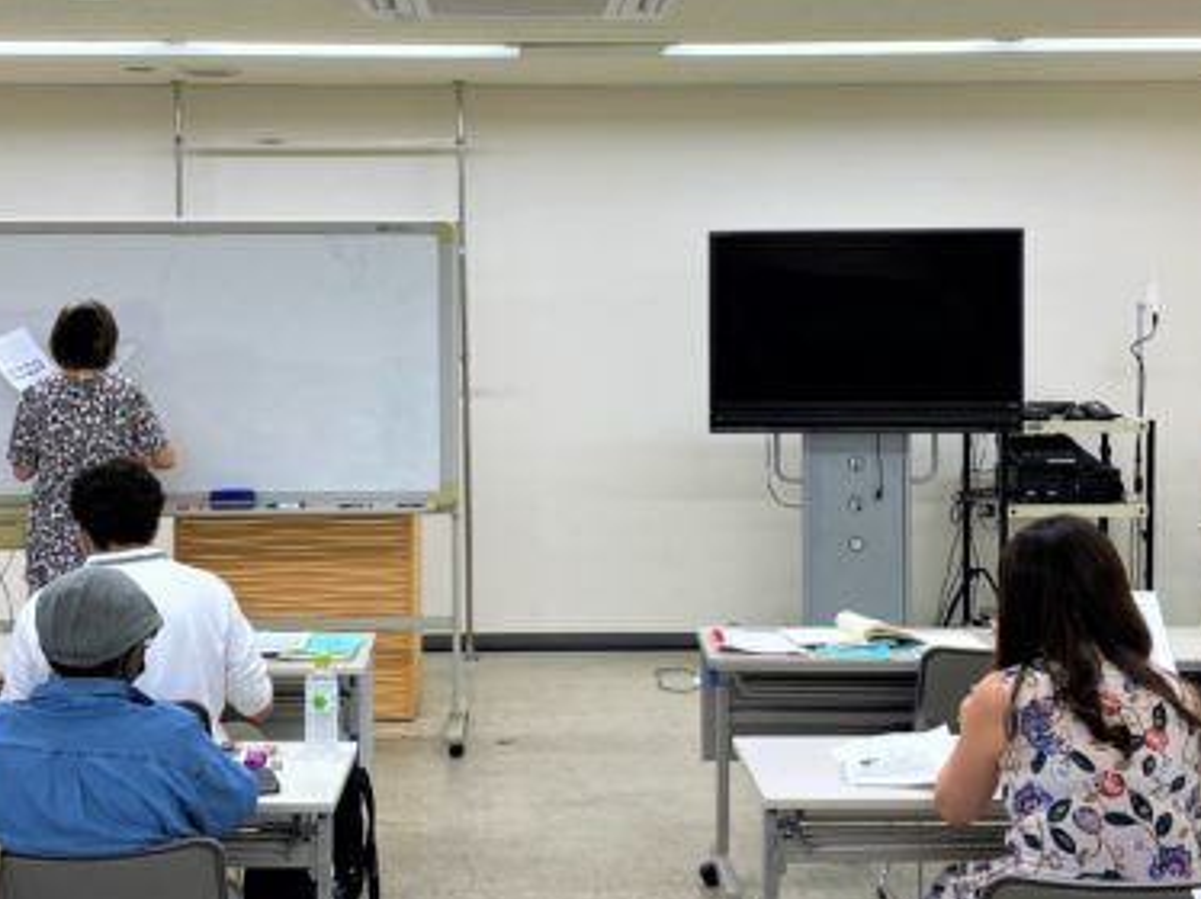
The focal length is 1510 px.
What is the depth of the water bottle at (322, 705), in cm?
338.7
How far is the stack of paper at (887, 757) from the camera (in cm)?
312.5
